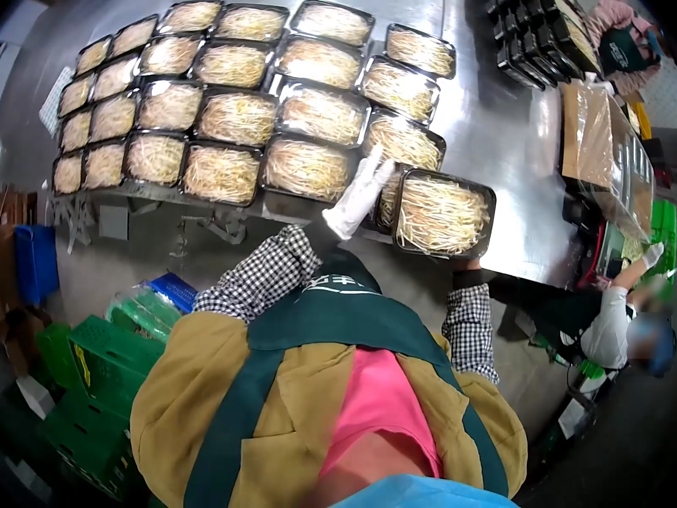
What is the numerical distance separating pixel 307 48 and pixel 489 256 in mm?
734

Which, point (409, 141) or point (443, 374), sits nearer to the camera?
point (443, 374)

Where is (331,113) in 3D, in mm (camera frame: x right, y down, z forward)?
(-13, -283, 474)

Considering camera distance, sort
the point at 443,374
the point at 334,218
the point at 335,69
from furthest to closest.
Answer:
1. the point at 335,69
2. the point at 334,218
3. the point at 443,374

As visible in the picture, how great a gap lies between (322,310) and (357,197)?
15.7 cm

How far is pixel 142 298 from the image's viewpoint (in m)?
0.949

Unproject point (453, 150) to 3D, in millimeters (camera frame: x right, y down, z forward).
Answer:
(302, -269, 600)

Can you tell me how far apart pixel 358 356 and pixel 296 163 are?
1.263 feet

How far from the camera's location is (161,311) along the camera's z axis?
966 millimetres

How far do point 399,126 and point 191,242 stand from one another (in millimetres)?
1299

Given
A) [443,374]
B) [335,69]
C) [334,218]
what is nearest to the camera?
[443,374]

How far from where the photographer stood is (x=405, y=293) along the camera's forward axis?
1.463 meters

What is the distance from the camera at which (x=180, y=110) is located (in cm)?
43.5

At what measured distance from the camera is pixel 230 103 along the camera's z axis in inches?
17.53

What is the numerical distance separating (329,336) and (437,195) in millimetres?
255

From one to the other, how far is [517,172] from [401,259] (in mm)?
876

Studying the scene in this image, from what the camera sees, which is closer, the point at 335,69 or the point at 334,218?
the point at 334,218

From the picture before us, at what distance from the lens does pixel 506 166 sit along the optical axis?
0.588 metres

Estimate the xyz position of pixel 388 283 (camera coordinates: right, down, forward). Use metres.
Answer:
(0.269, 0.158, 1.398)

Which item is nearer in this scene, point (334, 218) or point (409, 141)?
point (334, 218)

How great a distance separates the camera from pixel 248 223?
1.345 metres

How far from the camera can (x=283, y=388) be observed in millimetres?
161

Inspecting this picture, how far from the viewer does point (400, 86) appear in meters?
0.475
